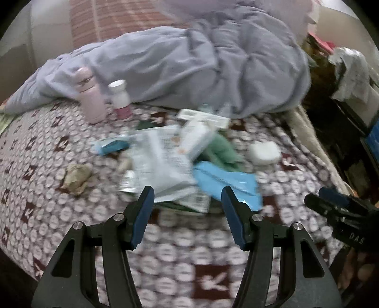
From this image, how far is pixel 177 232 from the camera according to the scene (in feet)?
0.626

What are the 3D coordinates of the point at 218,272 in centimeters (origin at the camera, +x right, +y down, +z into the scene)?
(4.1, 15.5, 14.4)

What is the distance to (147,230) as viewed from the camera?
0.620ft

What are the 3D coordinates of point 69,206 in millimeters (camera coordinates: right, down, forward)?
(-215, 94, 189)

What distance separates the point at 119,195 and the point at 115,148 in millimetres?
103

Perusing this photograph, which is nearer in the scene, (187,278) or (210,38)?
(187,278)

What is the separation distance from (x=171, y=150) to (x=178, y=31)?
0.389m

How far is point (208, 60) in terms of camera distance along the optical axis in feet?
0.923

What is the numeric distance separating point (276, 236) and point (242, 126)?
0.296 meters

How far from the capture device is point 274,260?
5.49 inches

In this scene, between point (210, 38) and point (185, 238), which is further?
point (210, 38)

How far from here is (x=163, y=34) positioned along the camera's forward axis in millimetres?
340

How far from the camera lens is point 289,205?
0.197m

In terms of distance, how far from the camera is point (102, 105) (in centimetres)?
34.1

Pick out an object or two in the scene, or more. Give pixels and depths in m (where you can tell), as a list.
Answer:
- pale printed packet (161, 163): 0.170 m
- patterned bedspread (180, 255): 0.165 m
- pink bottle (91, 99): 0.300 m
- blue wrapper (227, 183)
- crumpled brown paper (77, 176): 0.202 m
- grey duvet (201, 69): 0.279 m

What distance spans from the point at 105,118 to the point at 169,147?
283mm

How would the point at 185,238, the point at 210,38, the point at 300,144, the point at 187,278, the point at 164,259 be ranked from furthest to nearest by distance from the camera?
1. the point at 210,38
2. the point at 300,144
3. the point at 185,238
4. the point at 164,259
5. the point at 187,278

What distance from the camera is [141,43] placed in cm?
29.9
